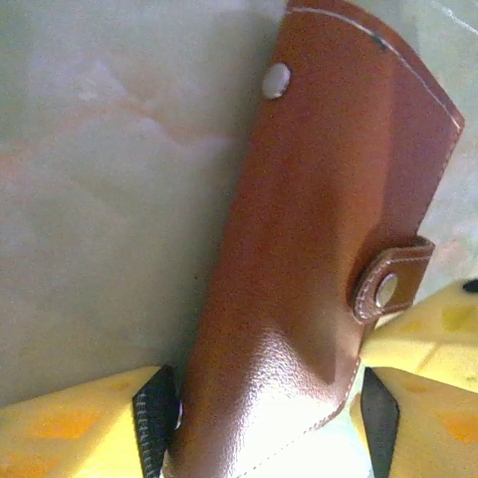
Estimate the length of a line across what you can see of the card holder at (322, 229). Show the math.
Real span: about 10.2 cm
Edge pixels: (269, 455), (386, 26)
Apparent span = sqrt((386 - 269)^2 + (455 - 26)^2) = 445 px
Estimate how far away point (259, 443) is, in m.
0.095
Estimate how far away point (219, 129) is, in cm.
8.2
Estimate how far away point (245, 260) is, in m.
0.076
